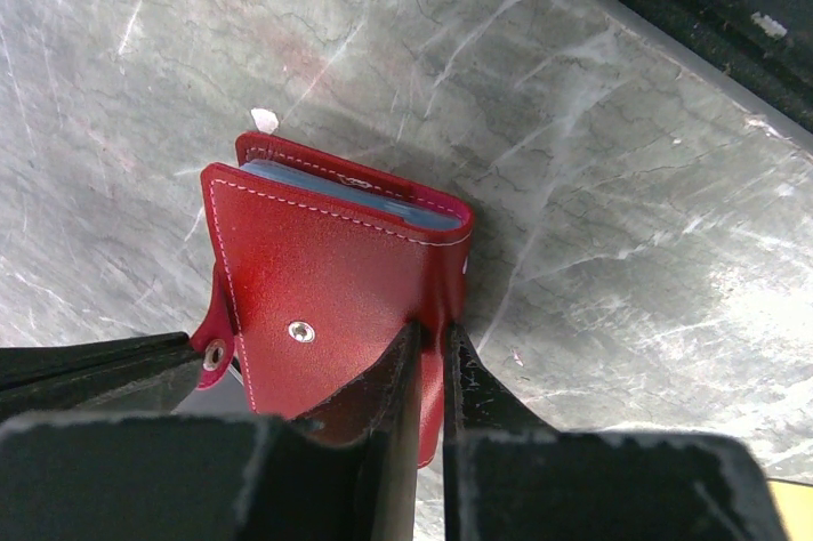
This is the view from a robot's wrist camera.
The distance from the camera to the red card holder at (329, 271) is 0.14 m.
The side of the gripper that the red card holder at (329, 271) is on is the left.
